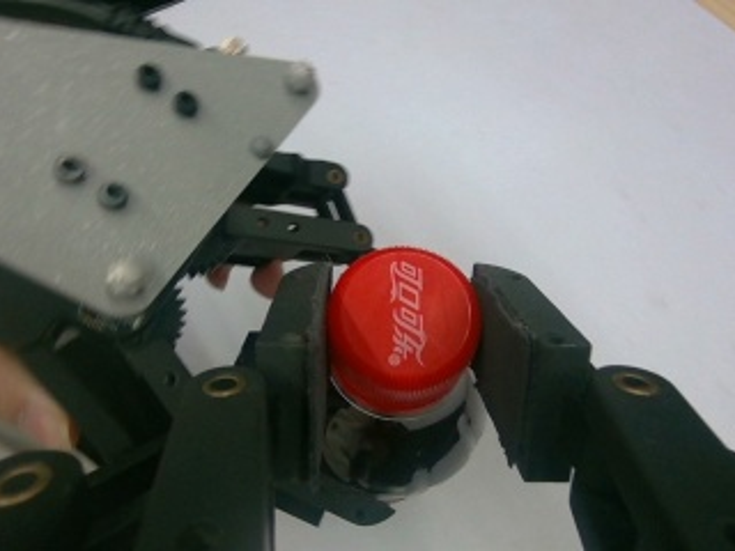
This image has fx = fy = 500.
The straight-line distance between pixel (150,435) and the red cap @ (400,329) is 8 centimetres.
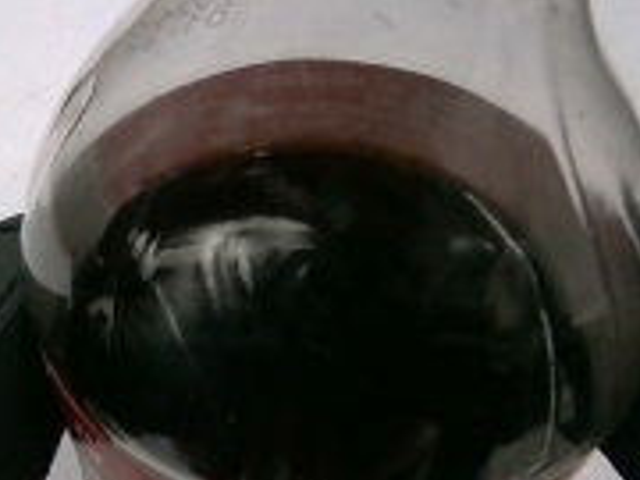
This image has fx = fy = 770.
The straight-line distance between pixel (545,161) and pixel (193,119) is 3 centimetres.
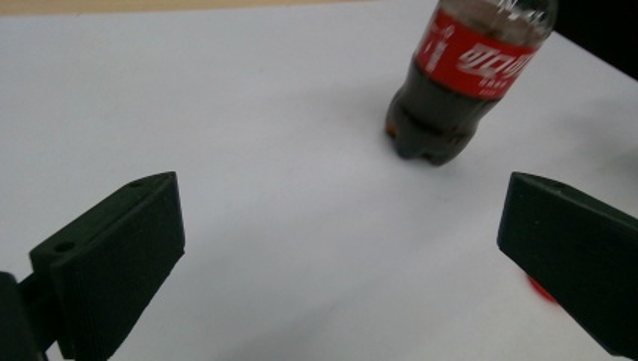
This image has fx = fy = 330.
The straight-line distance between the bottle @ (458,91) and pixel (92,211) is 19 centimetres.
